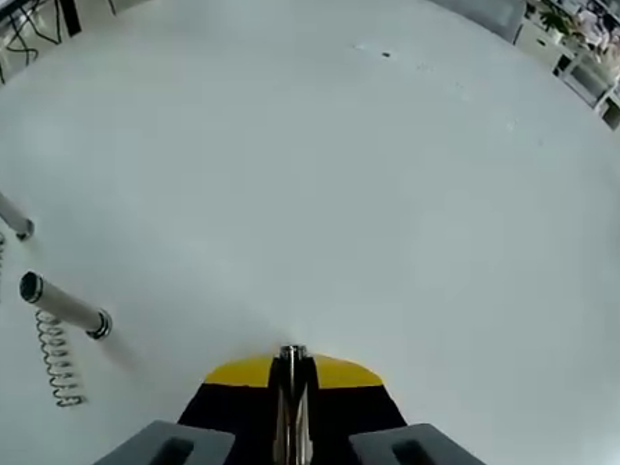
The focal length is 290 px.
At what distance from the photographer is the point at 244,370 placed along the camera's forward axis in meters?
0.09

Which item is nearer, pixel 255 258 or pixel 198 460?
pixel 198 460

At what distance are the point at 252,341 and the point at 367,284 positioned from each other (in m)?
0.07

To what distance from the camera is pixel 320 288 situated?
147 mm

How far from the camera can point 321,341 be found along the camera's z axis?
0.13m

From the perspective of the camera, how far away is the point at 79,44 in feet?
0.93

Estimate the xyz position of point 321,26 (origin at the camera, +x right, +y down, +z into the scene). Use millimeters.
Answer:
(23, -287, 337)

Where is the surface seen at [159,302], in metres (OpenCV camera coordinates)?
(-0.075, 0.035, 0.130)

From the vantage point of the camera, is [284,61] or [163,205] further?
[284,61]

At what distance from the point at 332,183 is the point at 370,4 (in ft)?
1.72

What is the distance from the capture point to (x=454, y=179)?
0.21 m

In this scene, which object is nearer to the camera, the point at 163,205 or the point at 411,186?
the point at 163,205

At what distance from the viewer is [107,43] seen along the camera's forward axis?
0.28 m

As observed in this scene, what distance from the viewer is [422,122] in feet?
0.78

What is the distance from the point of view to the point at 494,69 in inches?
15.40

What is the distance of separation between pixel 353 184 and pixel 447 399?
0.14m

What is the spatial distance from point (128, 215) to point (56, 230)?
5.8 centimetres

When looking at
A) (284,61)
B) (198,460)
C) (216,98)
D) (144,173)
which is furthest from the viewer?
(284,61)

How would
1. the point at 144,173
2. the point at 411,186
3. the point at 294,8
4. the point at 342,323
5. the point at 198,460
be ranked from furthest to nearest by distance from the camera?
the point at 294,8
the point at 411,186
the point at 144,173
the point at 342,323
the point at 198,460

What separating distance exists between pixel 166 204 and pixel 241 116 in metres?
0.09

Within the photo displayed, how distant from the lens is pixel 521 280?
16.7cm

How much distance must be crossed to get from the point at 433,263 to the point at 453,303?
0.088 feet

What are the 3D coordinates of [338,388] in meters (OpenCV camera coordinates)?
(0.010, 0.050, 0.085)
